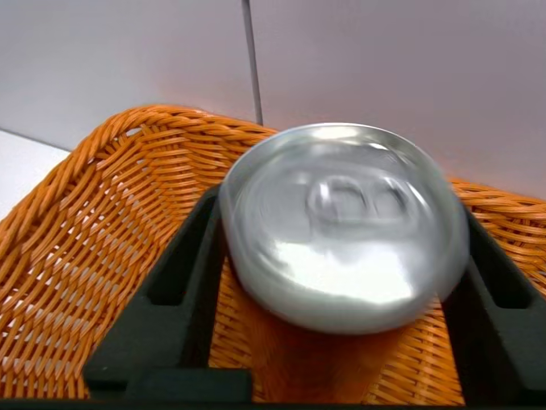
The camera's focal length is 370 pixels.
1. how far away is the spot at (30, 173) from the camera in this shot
about 32.2 cm
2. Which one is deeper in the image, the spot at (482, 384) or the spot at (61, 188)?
the spot at (61, 188)
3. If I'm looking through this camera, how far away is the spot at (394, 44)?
about 14.6 cm
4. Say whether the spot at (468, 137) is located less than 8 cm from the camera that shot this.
nope
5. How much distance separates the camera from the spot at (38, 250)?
about 18.6 cm
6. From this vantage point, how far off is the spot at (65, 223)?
about 19.6 cm
